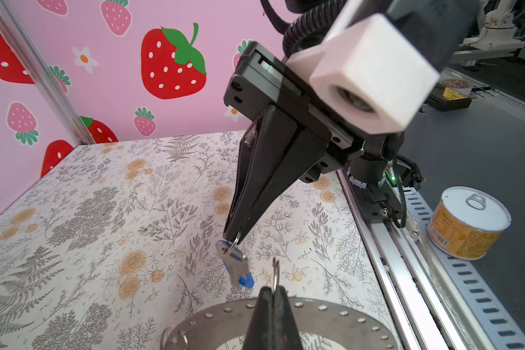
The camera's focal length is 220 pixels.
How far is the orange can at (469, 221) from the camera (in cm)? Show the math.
Actual span ~ 9.5 cm
Edge pixels: (454, 256), (483, 192)
Apparent span = sqrt((483 - 454)**2 + (256 - 192)**2) = 70 px
Depth = focal length * actual span / apparent span = 220 * 9.5 / 70 = 29.9 cm
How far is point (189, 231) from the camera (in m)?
0.39
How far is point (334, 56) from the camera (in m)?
0.08
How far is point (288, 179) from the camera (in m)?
0.14
